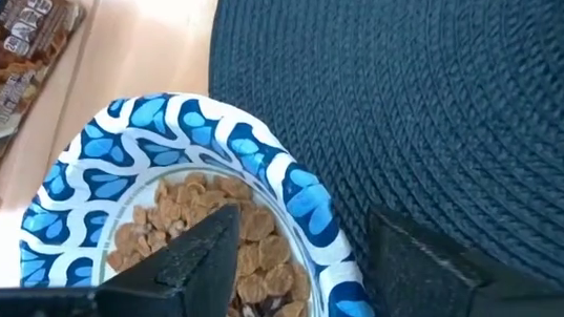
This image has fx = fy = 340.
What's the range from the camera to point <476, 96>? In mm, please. 131 millimetres
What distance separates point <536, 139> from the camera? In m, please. 0.122 metres
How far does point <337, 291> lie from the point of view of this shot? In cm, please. 9.9 centimetres
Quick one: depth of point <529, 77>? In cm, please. 12.4 centimetres
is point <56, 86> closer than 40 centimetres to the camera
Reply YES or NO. YES
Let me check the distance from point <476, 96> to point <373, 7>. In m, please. 0.058 metres
